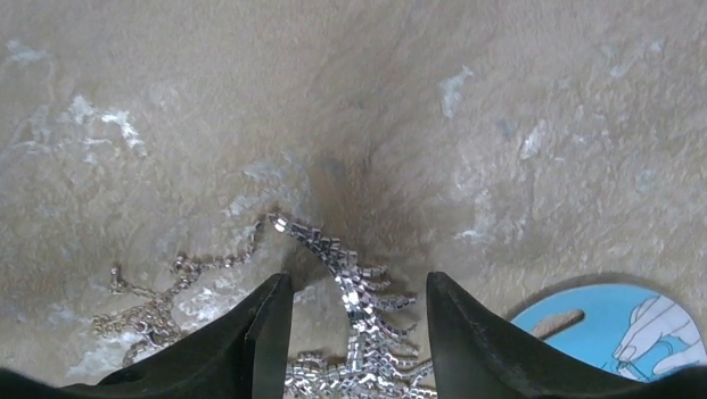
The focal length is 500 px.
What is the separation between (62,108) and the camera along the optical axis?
0.431ft

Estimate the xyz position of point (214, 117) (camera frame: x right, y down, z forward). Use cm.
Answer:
(-3.7, -2.2, 13.3)

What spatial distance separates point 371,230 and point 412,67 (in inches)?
1.86

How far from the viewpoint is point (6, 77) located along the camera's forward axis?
128mm

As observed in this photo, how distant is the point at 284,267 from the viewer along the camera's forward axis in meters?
0.15

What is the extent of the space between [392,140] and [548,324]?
8.1 cm

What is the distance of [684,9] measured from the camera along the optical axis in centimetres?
12.7

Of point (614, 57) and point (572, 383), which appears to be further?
point (614, 57)

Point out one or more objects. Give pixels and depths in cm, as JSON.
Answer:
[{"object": "light-blue packet", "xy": [610, 332], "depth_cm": 15.9}]

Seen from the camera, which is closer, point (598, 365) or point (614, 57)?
point (614, 57)

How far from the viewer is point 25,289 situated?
0.493 feet

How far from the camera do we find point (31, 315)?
0.15m

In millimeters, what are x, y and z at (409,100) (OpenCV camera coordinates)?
(15, -26, 133)

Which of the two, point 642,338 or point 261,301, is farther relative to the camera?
point 642,338

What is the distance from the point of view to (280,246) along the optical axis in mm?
147

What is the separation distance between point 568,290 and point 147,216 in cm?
13.0

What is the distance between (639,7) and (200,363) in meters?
0.13

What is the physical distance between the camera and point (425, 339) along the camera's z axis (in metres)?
0.16
